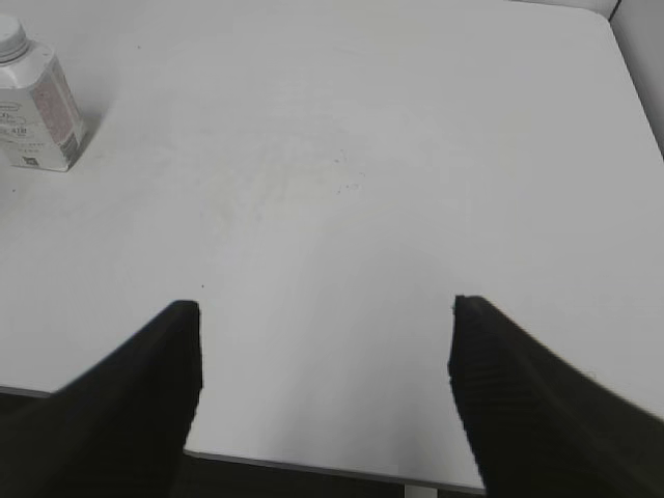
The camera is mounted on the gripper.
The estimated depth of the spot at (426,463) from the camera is 326 millimetres.
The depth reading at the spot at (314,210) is 445 millimetres.
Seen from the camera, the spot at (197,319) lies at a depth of 117 millimetres.
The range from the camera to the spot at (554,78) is 573 millimetres.
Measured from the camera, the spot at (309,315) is 383 millimetres away.
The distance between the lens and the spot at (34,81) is 359 millimetres.
